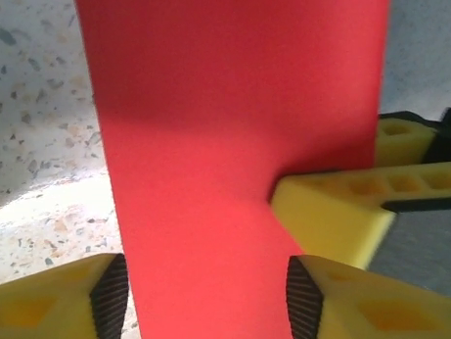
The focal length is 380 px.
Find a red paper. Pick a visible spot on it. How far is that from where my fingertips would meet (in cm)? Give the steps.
Where the fingertips would meet: pixel (206, 272), depth: about 9.3 cm
Red paper: pixel (233, 13), depth: about 11.0 cm
Ahead = object depth - fingertip depth = 11.0 - 9.3 = 1.7 cm
Right of the fingertips: about 0.8 cm
Down from the fingertips: about -6.9 cm
Straight-line distance = sqrt(ahead^2 + right^2 + down^2) = sqrt(1.7^2 + 0.8^2 + (-6.9)^2) = 7.2 cm
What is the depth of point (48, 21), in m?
0.100
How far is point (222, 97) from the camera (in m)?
0.119
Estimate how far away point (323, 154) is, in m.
0.132
